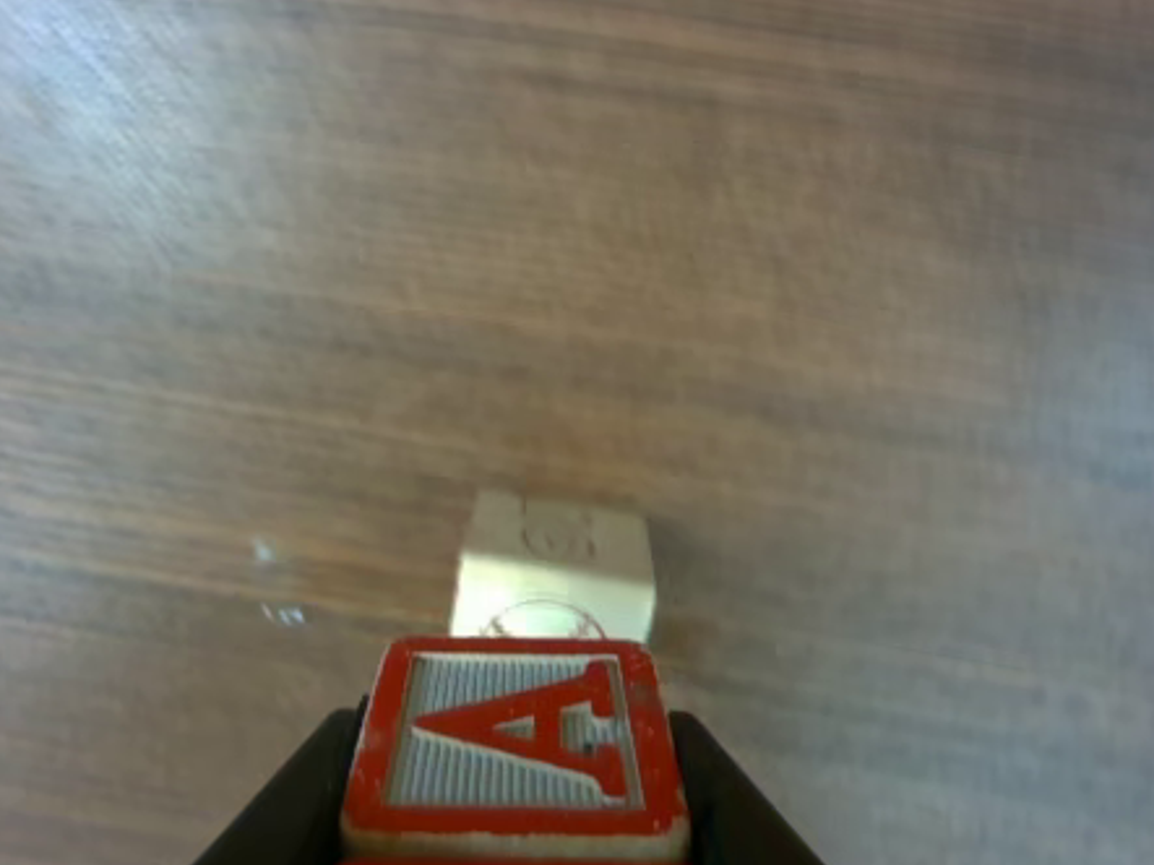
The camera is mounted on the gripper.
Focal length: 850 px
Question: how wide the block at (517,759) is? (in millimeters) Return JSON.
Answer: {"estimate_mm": 29}

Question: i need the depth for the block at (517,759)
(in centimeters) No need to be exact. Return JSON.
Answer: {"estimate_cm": 8}

